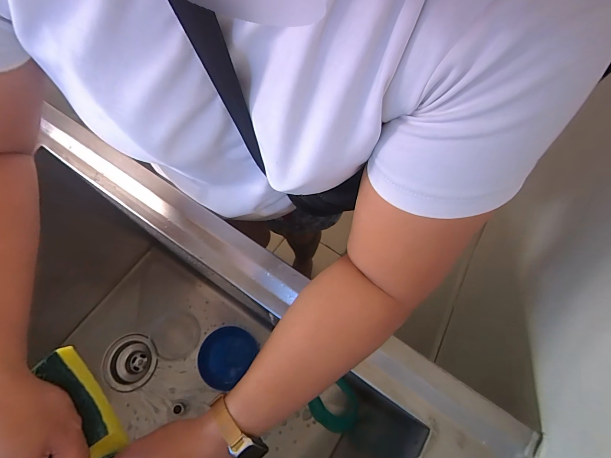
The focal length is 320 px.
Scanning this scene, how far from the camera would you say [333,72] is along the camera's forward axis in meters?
0.183

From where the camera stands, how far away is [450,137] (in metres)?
0.178

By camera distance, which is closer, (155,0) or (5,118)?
(155,0)

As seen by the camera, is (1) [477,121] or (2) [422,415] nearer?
(1) [477,121]

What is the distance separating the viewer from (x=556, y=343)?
0.333 m

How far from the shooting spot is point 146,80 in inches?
8.25

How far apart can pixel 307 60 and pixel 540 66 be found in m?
0.113

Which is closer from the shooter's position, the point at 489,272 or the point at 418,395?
the point at 418,395

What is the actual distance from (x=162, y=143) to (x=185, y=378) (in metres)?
0.599

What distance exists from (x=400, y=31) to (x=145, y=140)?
187 mm

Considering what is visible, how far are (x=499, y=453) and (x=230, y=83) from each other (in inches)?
15.76

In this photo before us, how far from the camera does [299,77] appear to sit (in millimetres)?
188

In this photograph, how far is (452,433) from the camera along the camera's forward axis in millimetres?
309

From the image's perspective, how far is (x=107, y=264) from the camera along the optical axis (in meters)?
0.743

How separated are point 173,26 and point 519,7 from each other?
0.590 feet

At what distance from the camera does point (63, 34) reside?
184 mm

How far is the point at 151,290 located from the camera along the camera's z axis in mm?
745

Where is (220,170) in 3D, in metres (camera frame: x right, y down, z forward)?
(-0.082, -0.056, 0.305)

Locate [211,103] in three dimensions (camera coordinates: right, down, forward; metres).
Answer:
(-0.070, -0.093, 0.236)

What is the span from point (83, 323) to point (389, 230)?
734 millimetres

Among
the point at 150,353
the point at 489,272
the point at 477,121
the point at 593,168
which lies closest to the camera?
the point at 477,121

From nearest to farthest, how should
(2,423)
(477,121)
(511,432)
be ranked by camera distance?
(477,121) < (2,423) < (511,432)

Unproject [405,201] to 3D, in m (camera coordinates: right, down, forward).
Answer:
(0.069, -0.019, 0.219)
